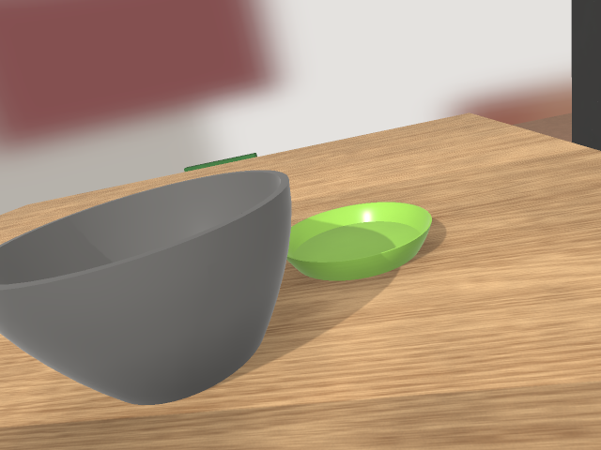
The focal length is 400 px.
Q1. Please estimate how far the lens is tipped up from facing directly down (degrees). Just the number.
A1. 72

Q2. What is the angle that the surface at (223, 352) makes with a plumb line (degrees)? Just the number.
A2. 29

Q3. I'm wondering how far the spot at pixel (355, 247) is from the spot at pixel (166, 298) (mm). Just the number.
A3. 167

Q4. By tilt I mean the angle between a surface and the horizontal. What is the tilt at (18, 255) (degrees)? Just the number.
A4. 83

